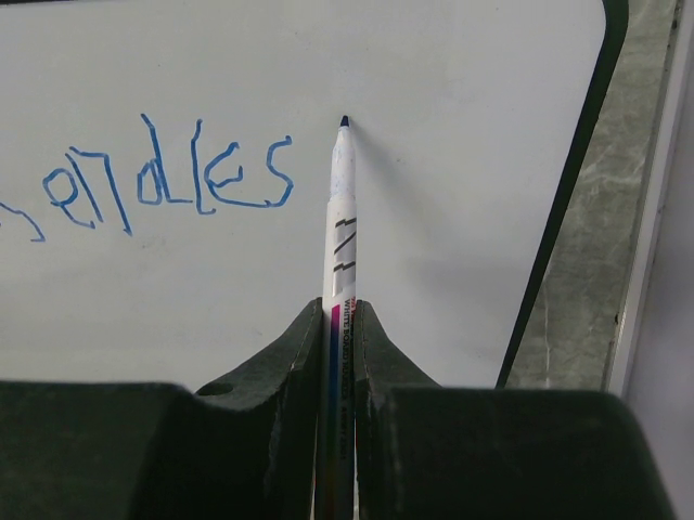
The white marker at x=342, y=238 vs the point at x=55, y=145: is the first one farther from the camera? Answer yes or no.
No.

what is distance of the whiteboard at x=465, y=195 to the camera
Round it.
17 cm.

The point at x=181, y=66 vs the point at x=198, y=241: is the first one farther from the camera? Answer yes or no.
No.

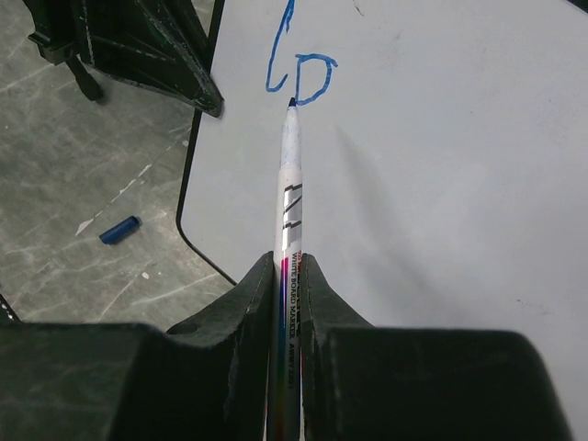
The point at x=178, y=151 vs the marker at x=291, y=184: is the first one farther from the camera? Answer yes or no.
Yes.

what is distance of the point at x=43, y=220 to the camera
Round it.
38 cm.

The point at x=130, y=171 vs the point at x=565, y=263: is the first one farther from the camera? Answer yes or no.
Yes.

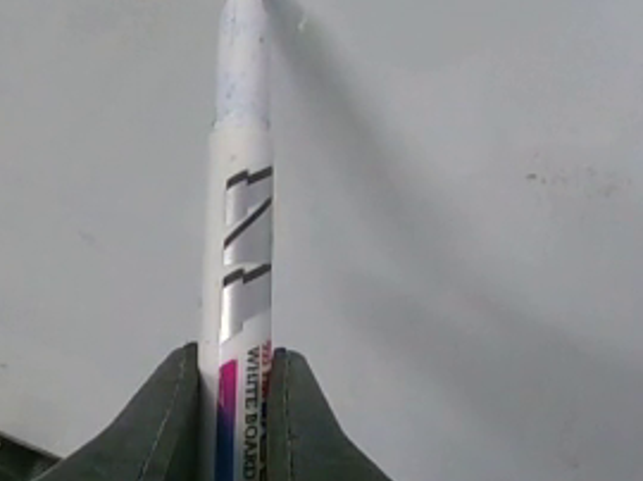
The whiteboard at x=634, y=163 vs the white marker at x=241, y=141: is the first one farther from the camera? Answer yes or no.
Yes.

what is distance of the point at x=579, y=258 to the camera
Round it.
19 cm.

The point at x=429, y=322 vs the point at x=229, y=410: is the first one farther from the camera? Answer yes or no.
Yes.

